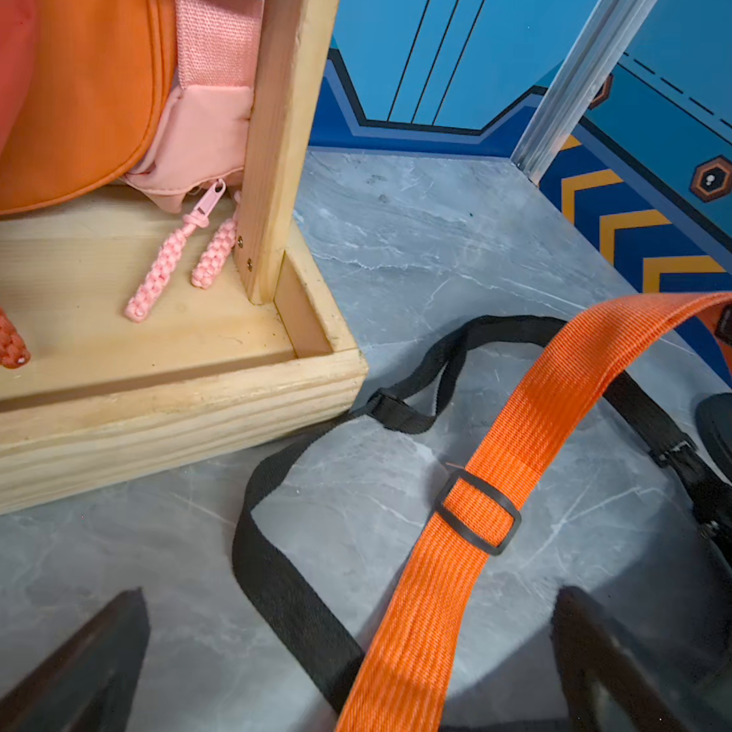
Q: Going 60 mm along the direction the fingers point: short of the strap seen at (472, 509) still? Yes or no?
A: Yes.
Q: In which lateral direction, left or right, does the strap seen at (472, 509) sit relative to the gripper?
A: Right.
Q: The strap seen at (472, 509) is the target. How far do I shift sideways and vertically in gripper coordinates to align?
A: 68 mm to the right, 96 mm down.
